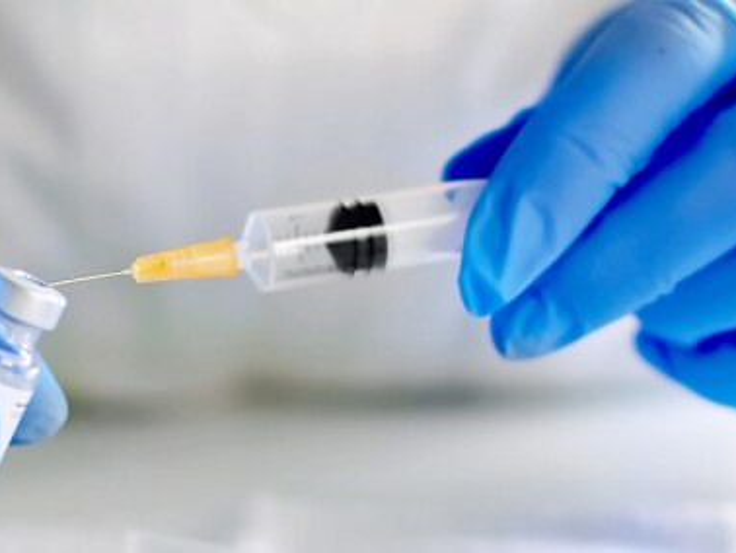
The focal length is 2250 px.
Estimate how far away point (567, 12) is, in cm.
40.7
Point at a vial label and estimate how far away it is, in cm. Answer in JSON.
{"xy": [4, 433], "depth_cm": 32.9}
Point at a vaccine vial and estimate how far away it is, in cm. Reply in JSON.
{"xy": [10, 349], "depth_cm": 32.5}
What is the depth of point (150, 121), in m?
0.41
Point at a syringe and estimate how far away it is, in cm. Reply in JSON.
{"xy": [324, 240], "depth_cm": 35.0}
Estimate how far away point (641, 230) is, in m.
0.36
